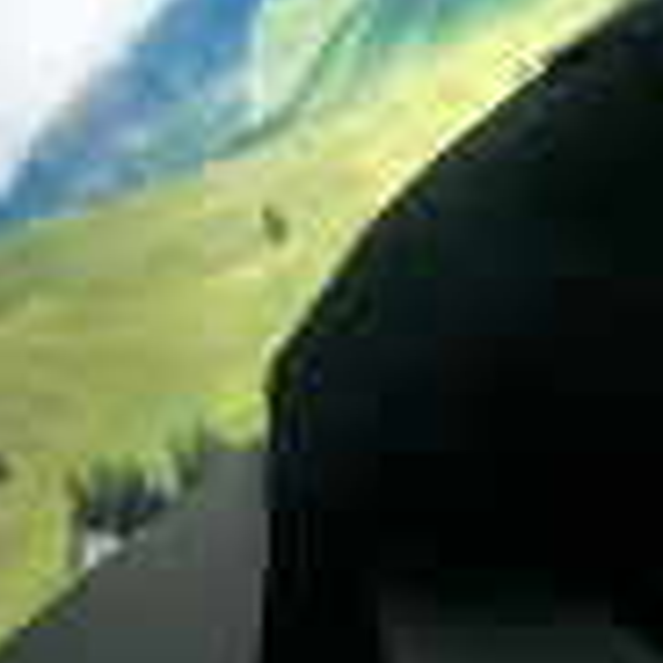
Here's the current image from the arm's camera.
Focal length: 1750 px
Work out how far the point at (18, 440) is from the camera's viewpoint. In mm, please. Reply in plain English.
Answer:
It's roughly 853 millimeters from the lens.
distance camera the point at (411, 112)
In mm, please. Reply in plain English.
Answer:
Roughly 696 millimeters.
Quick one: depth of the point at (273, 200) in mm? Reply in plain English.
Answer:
The point at (273, 200) sits about 744 millimeters away.
